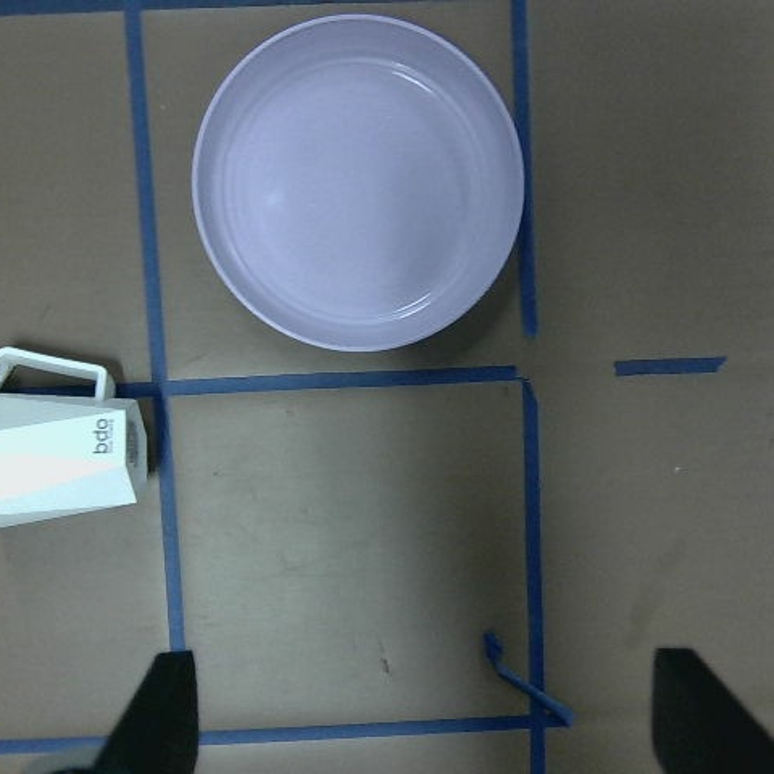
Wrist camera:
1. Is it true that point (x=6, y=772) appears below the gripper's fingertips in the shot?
Yes.
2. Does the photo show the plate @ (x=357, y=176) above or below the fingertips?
Above.
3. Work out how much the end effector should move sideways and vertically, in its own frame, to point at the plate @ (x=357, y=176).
2.1 cm to the left; 15.8 cm up.
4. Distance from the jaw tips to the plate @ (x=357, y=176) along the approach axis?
32.7 cm.
